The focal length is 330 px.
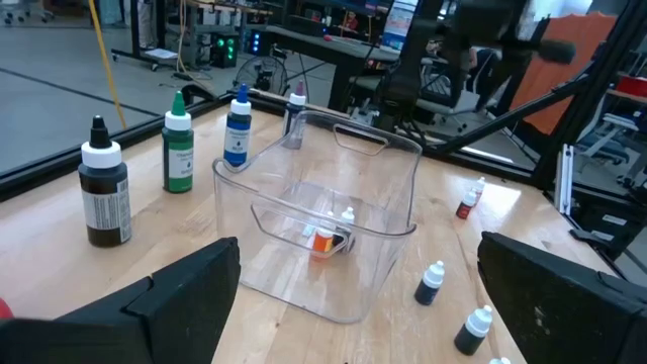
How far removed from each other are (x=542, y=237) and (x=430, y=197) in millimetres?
179

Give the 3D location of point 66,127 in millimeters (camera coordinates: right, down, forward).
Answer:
(-1607, -353, 1999)

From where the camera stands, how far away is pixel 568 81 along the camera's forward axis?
0.622 metres

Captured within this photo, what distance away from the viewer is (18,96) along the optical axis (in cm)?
224.1

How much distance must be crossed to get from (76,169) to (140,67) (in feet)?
11.882

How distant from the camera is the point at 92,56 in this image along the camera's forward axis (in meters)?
3.383

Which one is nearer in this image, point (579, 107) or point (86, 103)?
point (579, 107)

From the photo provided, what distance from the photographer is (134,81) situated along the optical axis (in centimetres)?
295.6

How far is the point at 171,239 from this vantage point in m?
0.315

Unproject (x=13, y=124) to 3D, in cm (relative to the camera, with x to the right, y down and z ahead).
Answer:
(-182.7, -35.2, 189.4)

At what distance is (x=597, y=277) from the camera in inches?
2.80

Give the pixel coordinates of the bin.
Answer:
[389, 173]

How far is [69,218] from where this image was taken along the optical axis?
0.309 metres

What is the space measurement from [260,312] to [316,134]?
254 millimetres

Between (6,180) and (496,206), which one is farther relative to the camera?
(496,206)

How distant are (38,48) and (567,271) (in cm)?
448.7

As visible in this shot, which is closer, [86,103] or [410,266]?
[410,266]

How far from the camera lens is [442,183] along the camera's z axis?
606 mm
